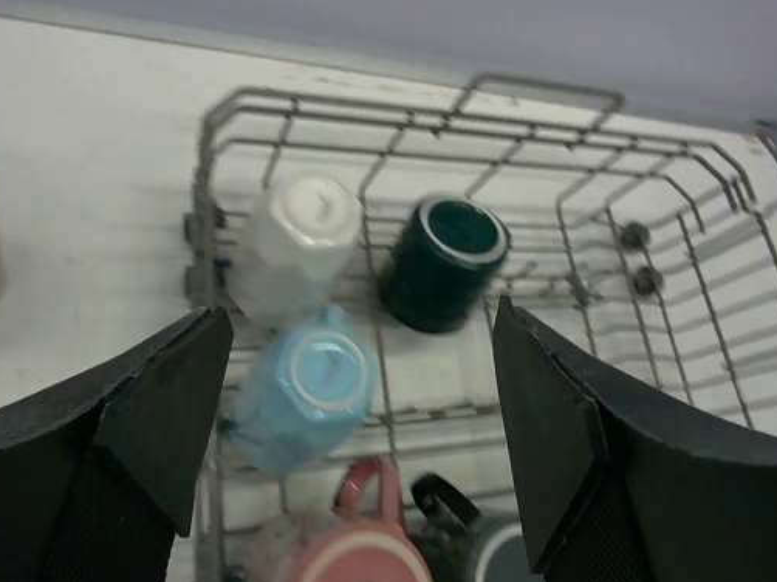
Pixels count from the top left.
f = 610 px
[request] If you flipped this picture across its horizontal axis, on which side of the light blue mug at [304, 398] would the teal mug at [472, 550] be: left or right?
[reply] right
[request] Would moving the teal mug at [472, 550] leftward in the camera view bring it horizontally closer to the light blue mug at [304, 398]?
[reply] yes
